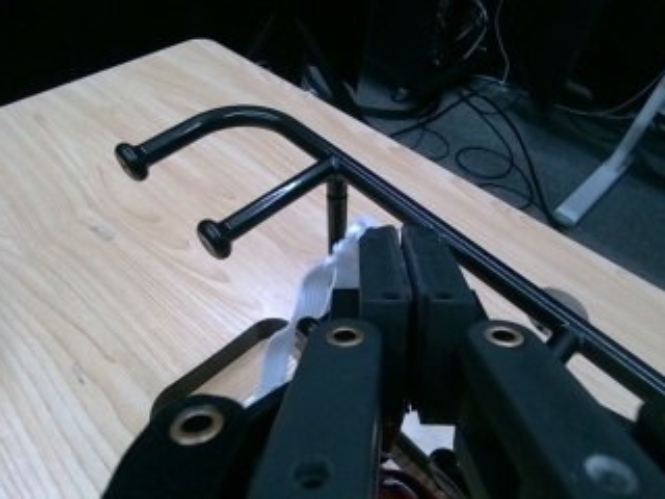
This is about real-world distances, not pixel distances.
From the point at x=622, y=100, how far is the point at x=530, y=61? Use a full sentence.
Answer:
The point at x=530, y=61 lies at a distance from the point at x=622, y=100 of about 0.40 m.
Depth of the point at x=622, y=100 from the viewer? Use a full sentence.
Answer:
In this image, the depth of the point at x=622, y=100 is roughly 1.59 m.
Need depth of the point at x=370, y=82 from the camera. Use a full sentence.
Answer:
Seen from the camera, the point at x=370, y=82 lies at a depth of 1.70 m.
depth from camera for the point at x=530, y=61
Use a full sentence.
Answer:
The camera is separated from the point at x=530, y=61 by 1.52 m.
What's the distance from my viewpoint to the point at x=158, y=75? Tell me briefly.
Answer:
The point at x=158, y=75 is at a depth of 0.54 m.
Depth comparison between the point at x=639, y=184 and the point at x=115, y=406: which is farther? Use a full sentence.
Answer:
Out of the point at x=639, y=184 and the point at x=115, y=406, the one further from the camera is the point at x=639, y=184.
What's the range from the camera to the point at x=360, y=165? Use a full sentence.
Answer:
In this image, the depth of the point at x=360, y=165 is roughly 0.15 m.
